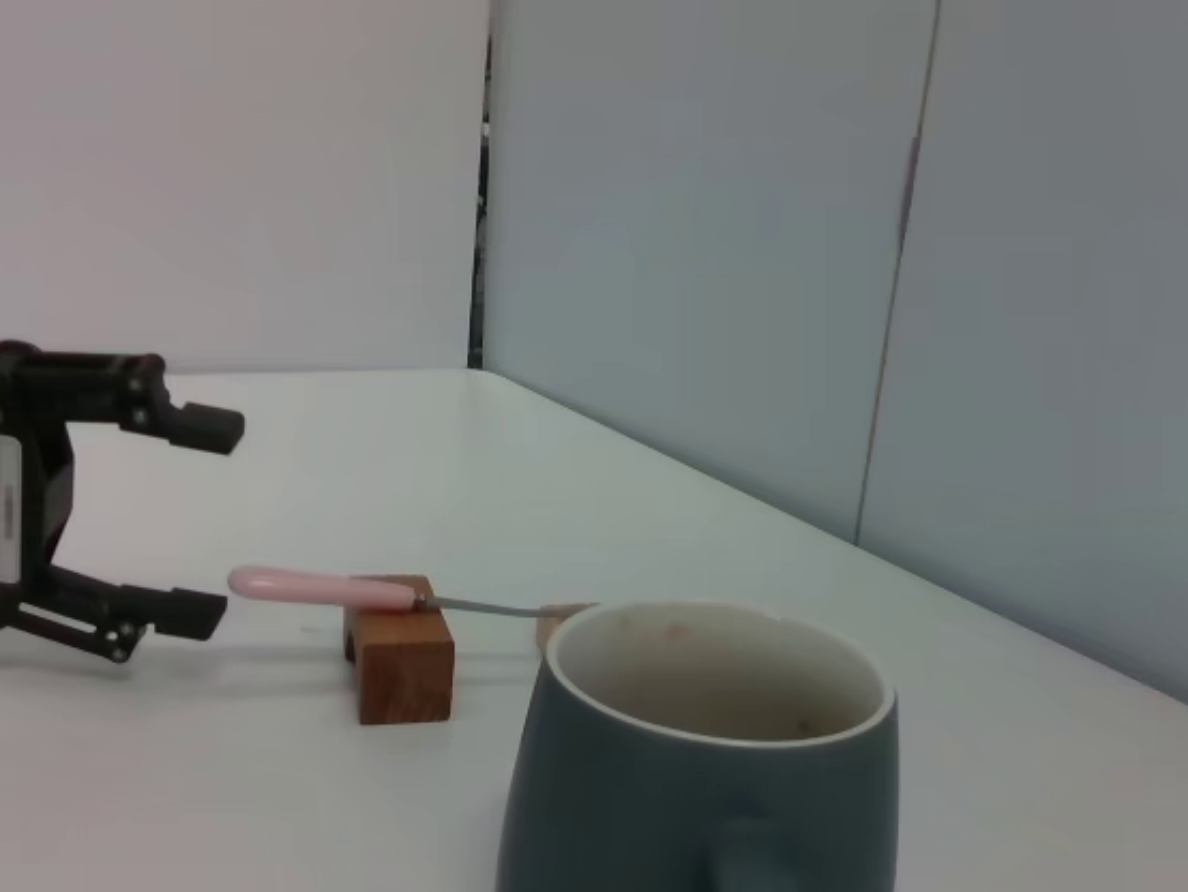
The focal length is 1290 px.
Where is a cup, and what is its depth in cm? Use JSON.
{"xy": [700, 824], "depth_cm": 25.1}
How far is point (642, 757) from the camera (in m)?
0.254
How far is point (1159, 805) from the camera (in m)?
0.437
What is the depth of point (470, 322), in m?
0.947
